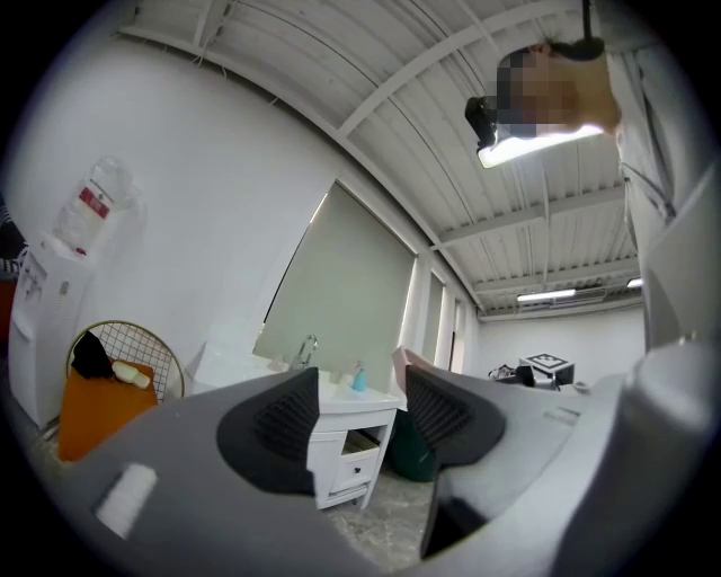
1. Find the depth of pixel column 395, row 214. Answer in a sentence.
The z-distance from the camera to pixel column 395, row 214 is 198cm.
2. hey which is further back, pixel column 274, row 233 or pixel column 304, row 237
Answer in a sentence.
Seen from the camera, of pixel column 274, row 233 and pixel column 304, row 237 the further one is pixel column 304, row 237.
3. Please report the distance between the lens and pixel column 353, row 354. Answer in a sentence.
By my estimate, pixel column 353, row 354 is 149cm from the camera.
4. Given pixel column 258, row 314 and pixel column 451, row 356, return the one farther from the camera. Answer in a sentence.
Between pixel column 258, row 314 and pixel column 451, row 356, the greater distance from the camera belongs to pixel column 451, row 356.
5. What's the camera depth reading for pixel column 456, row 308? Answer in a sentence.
Seen from the camera, pixel column 456, row 308 lies at a depth of 346cm.
